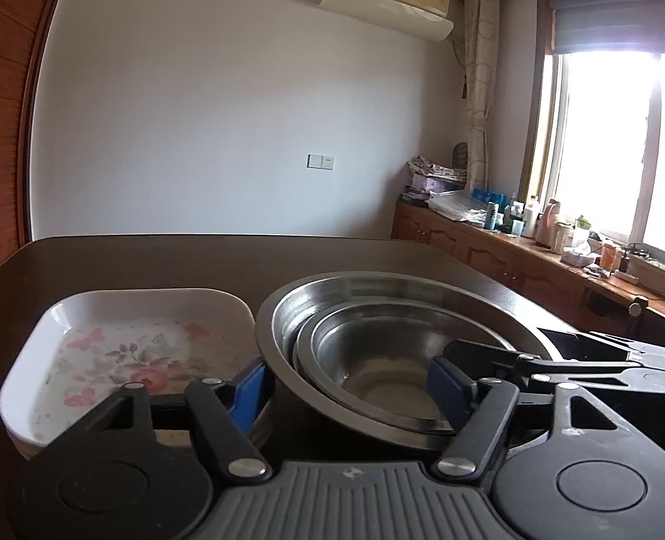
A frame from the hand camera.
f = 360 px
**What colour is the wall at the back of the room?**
White.

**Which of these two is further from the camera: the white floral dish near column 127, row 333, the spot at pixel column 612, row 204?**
the spot at pixel column 612, row 204

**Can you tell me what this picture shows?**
A black gripper is in front of a dark table holding a floral tray and nested metal bowls, with a cluttered wooden cabinet by a bright window behind.

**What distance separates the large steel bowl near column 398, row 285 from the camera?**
about 0.22 m

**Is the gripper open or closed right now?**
It's open.

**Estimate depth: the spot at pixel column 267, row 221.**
about 2.14 m

